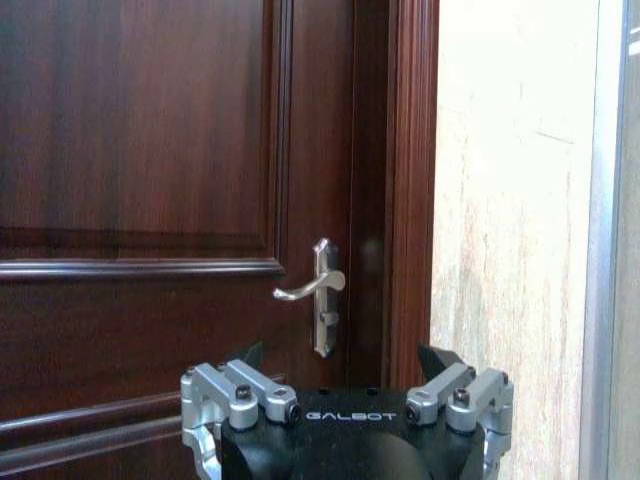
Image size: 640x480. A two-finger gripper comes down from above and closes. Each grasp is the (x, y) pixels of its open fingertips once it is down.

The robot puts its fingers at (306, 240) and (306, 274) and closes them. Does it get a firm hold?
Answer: No

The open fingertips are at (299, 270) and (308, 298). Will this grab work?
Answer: Yes

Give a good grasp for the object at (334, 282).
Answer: [[303, 269], [304, 298]]

